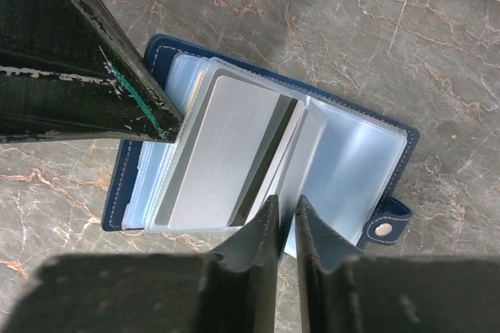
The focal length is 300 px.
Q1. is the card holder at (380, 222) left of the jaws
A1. no

